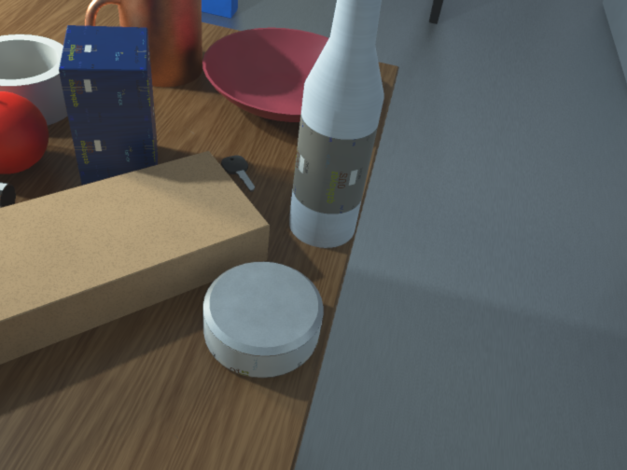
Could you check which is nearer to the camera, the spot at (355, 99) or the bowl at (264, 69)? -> The spot at (355, 99).
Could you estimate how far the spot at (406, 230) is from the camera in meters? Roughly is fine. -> Roughly 1.51 meters.
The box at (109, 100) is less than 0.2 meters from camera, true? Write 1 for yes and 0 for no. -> 0
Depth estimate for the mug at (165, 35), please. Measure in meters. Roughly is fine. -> Roughly 0.64 meters.
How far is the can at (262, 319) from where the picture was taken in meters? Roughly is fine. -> Roughly 0.42 meters.
